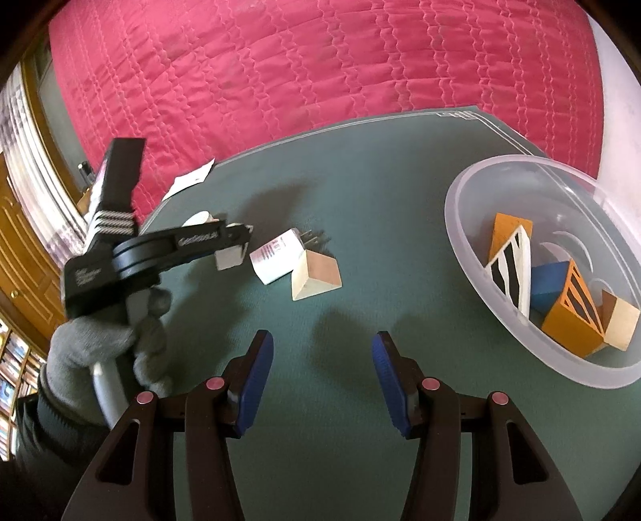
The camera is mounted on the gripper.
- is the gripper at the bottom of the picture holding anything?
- no, its dark blue-tipped fingers are open and empty.
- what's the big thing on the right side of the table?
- a clear plastic bowl
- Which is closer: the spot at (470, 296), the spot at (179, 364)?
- The spot at (470, 296) is nearer the lens.
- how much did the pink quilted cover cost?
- can't tell from the photo
